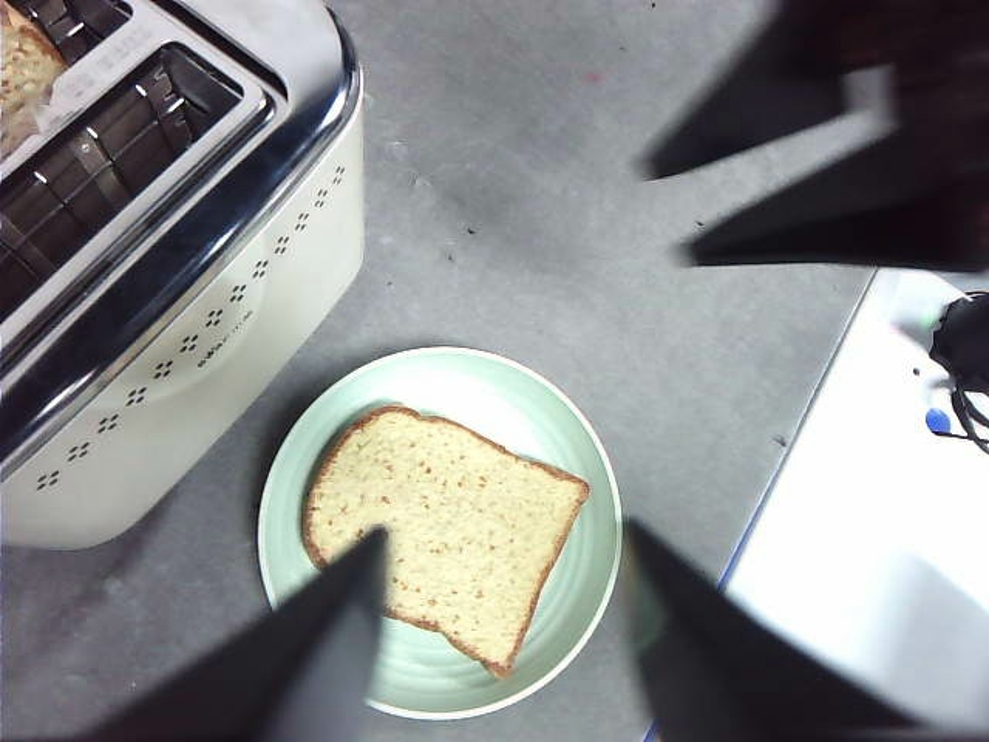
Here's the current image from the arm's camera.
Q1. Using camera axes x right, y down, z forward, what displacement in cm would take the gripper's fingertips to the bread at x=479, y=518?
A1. -1.6, 5.2, 26.7

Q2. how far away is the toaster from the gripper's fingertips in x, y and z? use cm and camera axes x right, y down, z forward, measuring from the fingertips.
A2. -11.5, -9.2, 12.5

